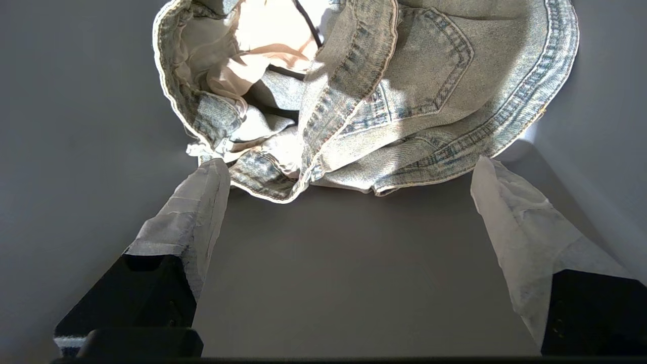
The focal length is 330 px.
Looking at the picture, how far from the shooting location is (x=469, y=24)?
248mm

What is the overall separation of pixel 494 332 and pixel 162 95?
32.1 centimetres

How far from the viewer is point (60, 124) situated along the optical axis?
0.21m

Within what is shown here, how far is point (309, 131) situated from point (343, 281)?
12.7 centimetres

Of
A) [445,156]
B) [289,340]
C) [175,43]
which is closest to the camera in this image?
[289,340]

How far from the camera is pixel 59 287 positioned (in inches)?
8.17

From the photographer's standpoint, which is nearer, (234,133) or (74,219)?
(74,219)

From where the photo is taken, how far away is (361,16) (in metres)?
0.23

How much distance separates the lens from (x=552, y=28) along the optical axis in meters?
0.24

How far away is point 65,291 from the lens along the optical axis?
0.21m

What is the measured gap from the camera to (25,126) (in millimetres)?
193

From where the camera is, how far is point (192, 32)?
0.26 m

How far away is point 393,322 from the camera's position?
7.53 inches

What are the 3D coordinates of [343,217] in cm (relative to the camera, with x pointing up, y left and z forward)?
(-3.0, -1.6, 28.6)

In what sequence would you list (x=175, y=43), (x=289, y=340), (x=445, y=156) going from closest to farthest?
1. (x=289, y=340)
2. (x=175, y=43)
3. (x=445, y=156)

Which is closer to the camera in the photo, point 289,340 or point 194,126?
point 289,340

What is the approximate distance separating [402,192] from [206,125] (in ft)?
0.59

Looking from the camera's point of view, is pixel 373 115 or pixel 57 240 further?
pixel 373 115

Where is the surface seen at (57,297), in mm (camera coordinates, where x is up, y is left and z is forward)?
(-73, 172, 206)

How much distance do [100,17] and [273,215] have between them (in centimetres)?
20.5

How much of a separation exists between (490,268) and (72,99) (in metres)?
0.31

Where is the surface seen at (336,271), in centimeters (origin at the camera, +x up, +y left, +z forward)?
(-6.3, -0.8, 23.4)

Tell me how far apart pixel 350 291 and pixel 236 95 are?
18.6 centimetres
